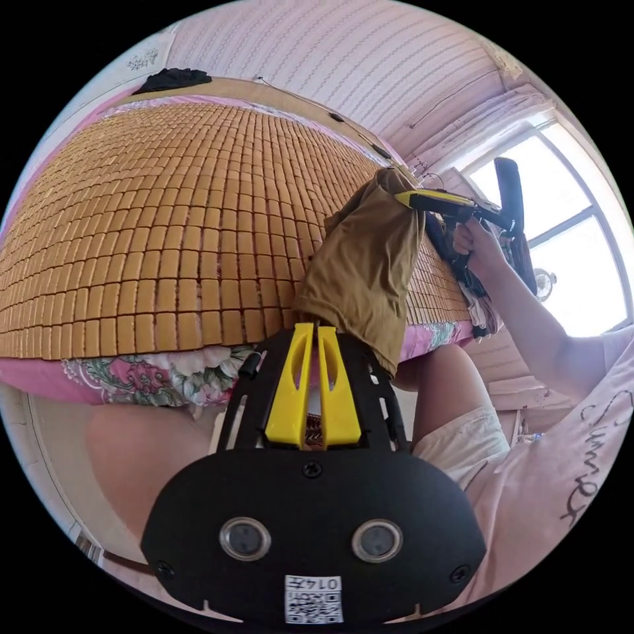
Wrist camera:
**Where along the depth axis is the spot at (473, 349), counting from the camera (millimetres)? Digits only.**
1282

**Tell me the distance between the camera and the spot at (466, 418). (Unit: millimetres) Digits only.**
266

**What is the direct line distance between the spot at (466, 418) and the spot at (434, 335) (millimetres)? Digits only.**
226

